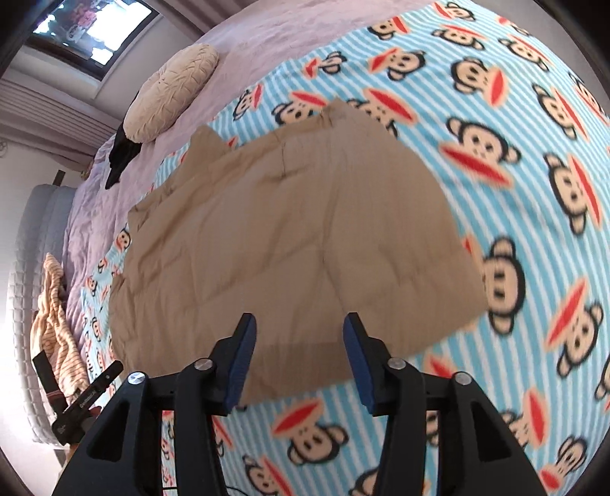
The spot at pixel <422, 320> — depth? 153 millimeters.
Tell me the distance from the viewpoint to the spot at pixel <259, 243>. 214 millimeters.
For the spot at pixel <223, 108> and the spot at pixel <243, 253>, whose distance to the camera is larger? The spot at pixel <223, 108>.
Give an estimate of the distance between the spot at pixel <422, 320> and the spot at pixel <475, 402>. 107 millimeters.
